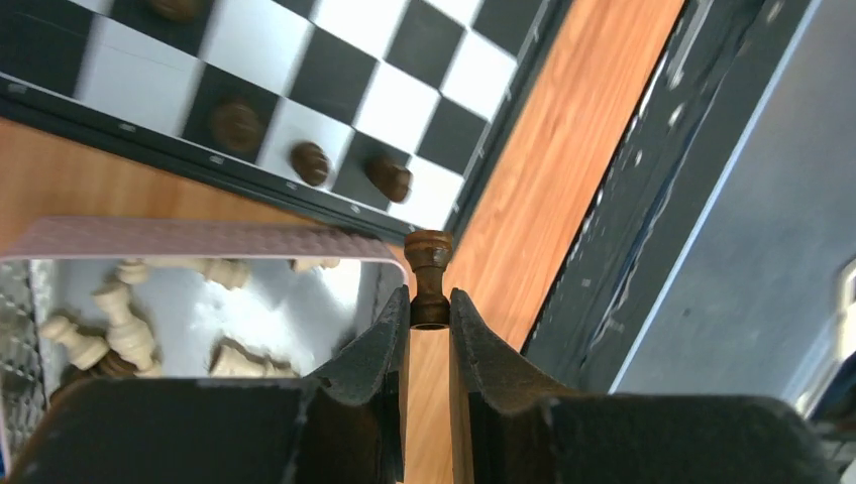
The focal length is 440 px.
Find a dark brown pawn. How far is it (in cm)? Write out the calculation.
Pixel: (310, 163)
Edges: (297, 173), (323, 153)
Size in pixels = √((323 - 297)² + (173 - 153)²) = 33 px
True size ≈ 1.6 cm
Depth = focal length × true size / size in pixels = 440 × 1.6 / 33 = 21.3 cm
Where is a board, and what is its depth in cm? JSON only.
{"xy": [391, 80], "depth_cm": 21.9}
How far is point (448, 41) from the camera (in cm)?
22.3
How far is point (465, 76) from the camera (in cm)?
23.3
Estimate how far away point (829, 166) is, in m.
0.437
